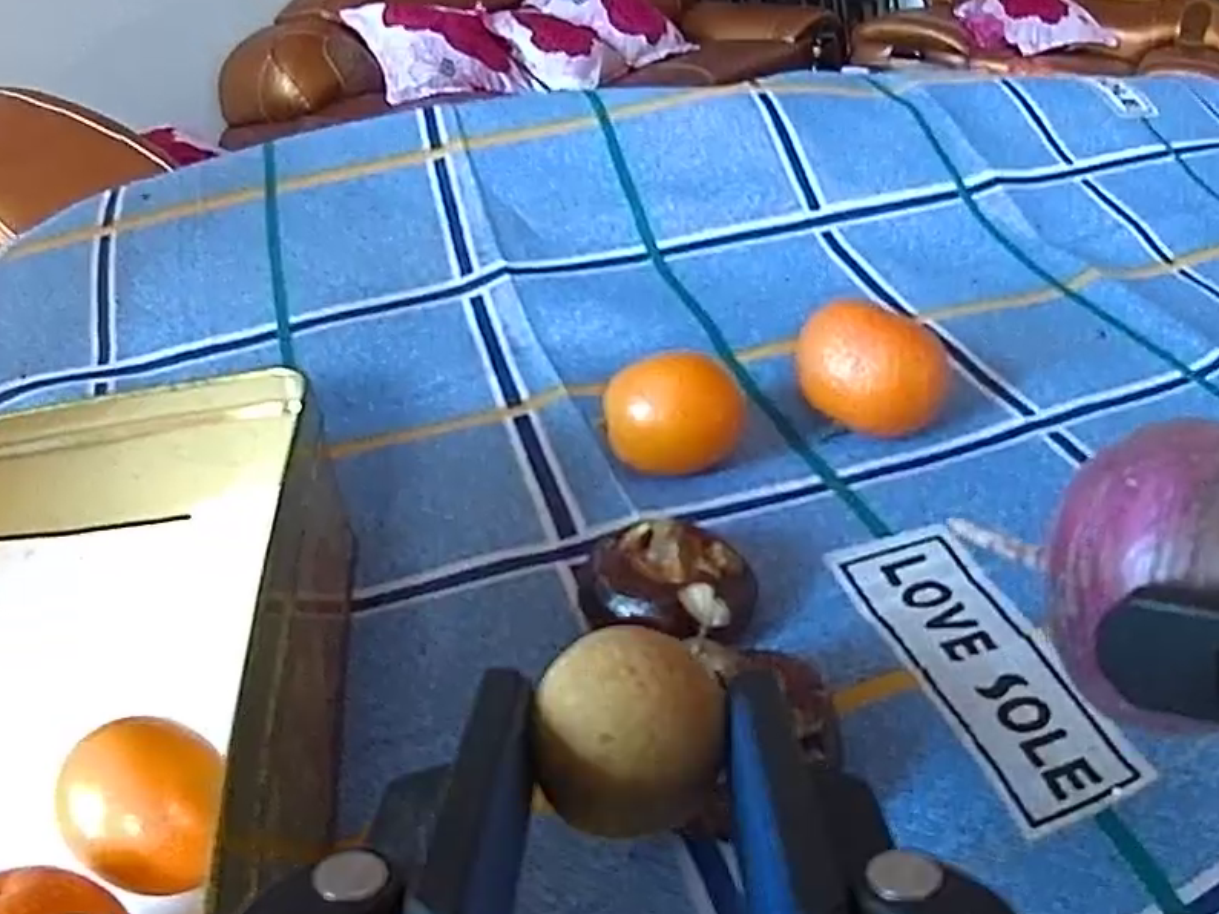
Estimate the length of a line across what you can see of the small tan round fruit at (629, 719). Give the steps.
Real size ≈ 2.6 cm
Endpoints: (629, 626), (629, 836)
Size in pixels = 836 − 626 = 210 px
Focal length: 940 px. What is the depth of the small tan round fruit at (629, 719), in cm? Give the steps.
Distance from the camera = focal length × real size ÷ size in pixels = 940 × 2.6 ÷ 210 = 11.6 cm
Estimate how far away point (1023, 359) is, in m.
0.314
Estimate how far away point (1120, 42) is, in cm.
286.3
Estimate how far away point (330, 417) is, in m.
0.318
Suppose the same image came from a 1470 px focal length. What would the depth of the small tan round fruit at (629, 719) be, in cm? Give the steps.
Distance from the camera = focal length × real size ÷ size in pixels = 1470 × 2.6 ÷ 210 = 18.2 cm
